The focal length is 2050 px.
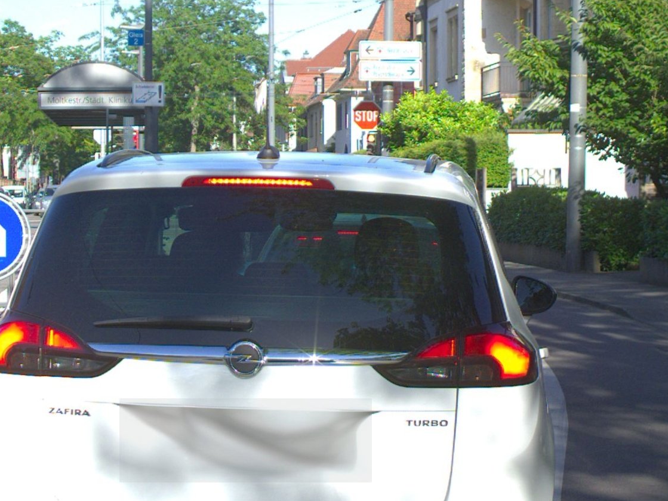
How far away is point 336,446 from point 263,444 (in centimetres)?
22

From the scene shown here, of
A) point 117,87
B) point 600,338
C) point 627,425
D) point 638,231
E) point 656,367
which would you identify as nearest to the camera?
point 627,425

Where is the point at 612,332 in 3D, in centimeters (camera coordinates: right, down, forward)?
(298, 87, 2210)

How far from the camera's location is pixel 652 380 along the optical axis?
55.5ft

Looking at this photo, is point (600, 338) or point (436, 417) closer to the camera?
point (436, 417)

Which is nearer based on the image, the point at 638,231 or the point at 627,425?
the point at 627,425

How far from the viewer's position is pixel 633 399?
15453 mm

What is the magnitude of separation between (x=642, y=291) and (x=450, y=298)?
2387 cm

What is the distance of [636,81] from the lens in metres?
36.9

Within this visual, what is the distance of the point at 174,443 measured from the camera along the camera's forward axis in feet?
19.6

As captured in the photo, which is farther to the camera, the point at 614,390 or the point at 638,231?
the point at 638,231

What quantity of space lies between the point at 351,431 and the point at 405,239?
568mm

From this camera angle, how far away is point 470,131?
57048 millimetres

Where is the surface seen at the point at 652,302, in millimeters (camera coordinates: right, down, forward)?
(4099, 662, 26549)

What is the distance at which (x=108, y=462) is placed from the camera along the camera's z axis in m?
5.88

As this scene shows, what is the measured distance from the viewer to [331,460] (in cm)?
588

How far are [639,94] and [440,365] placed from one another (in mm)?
29317

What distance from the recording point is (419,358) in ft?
19.6

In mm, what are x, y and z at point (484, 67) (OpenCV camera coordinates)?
(4911, -5922, 66986)

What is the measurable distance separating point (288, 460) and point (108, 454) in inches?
20.5

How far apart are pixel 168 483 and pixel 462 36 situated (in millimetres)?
66178

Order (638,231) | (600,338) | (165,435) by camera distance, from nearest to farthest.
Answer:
(165,435), (600,338), (638,231)

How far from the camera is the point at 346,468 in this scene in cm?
592
